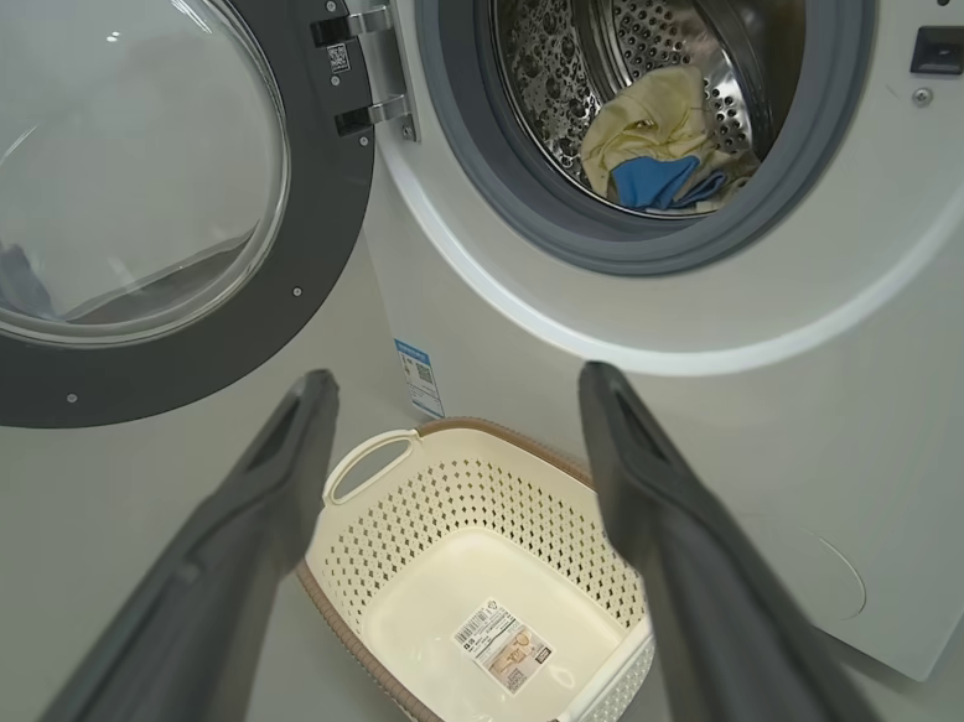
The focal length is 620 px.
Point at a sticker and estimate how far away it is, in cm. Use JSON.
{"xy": [497, 639], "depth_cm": 53.6}
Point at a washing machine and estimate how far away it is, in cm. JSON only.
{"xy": [73, 88], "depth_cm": 38.1}
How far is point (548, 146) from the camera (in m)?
0.565
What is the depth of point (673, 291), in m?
0.443
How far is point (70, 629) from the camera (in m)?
0.626
